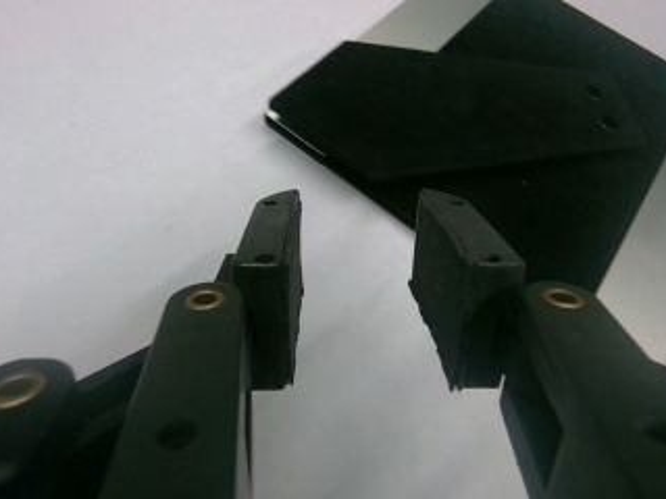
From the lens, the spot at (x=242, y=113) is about 17.1 cm away.
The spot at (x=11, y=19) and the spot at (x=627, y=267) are 25.4 cm apart.
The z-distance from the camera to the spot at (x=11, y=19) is 17.6 cm.
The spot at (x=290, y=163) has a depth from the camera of 16.4 cm.
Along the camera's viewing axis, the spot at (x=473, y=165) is 16.7 cm out.
